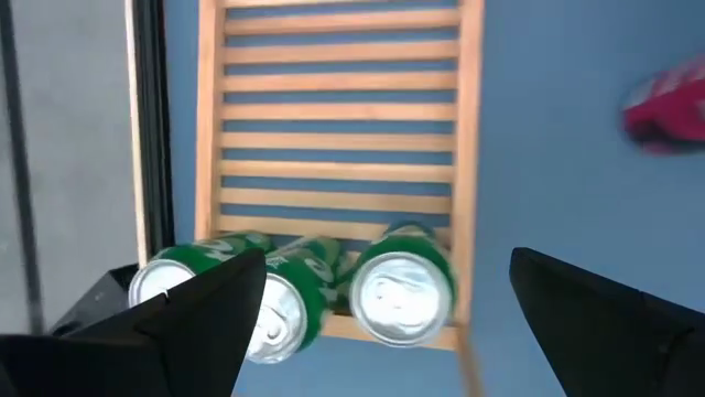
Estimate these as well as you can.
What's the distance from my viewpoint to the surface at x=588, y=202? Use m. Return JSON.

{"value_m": 0.289}

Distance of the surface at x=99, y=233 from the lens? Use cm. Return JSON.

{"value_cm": 134.1}

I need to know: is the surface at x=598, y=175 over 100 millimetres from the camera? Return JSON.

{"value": true}

